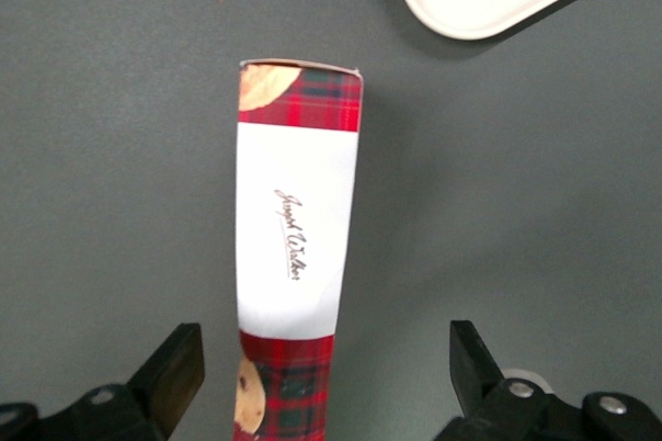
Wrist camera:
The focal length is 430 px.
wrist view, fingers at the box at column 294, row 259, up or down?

Up.

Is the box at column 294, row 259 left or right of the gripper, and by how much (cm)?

Left by 0.8 centimeters.

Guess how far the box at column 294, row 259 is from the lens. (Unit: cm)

14.4 centimeters.

